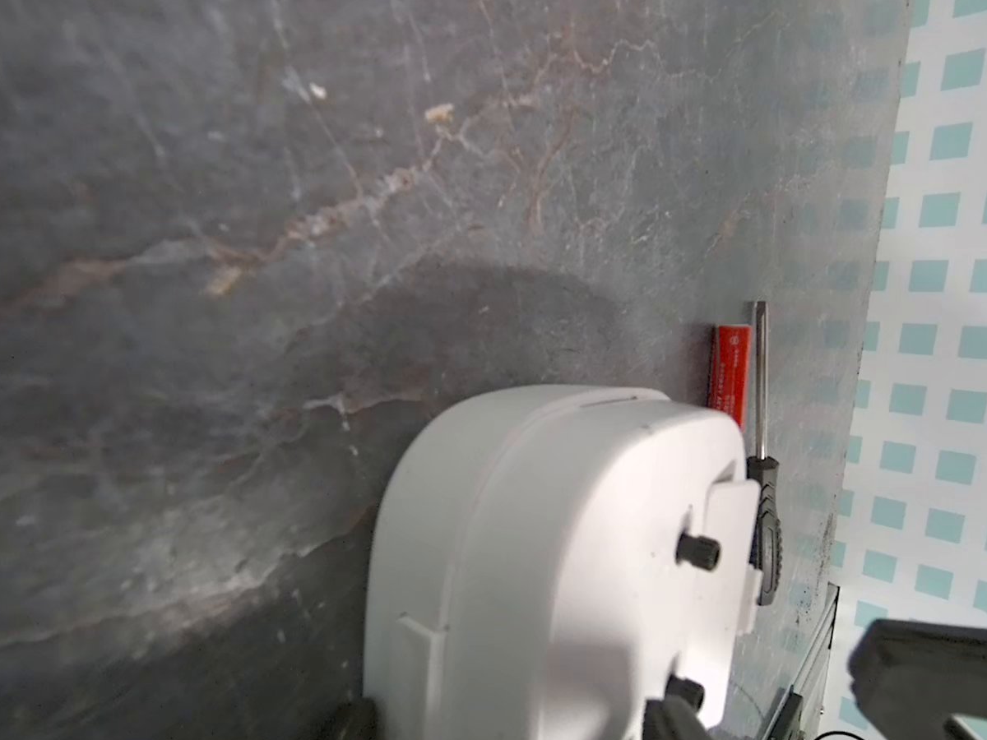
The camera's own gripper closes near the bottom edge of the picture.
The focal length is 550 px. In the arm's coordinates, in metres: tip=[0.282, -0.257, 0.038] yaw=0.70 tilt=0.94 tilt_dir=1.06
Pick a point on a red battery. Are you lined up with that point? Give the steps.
Red battery: at (733, 339)
Where the gripper would land if lowered vertically: (501, 737)
Error right in the picture ≈ 0.153 m
Error up in the picture ≈ 0.058 m
Picture right, in the arm's axes = (cos(yaw), sin(yaw)) = (cos(0.70), sin(0.70)) = (0.765, 0.644)
Picture up, in the arm's axes = (-sin(yaw), cos(yaw)) = (-0.644, 0.765)
Move = error right × picture right + error up × picture up = 0.153 × (0.765, 0.644) + 0.058 × (-0.644, 0.765) = (0.080, 0.143) m
Goal = tip + move = (0.282, -0.257) + (0.080, 0.143) = (0.362, -0.114) m
Length of the move = √(0.080² + 0.143²) = 0.164 m
Lined up (within 0.02 m)? 0.164 ≥ 0.02, so no
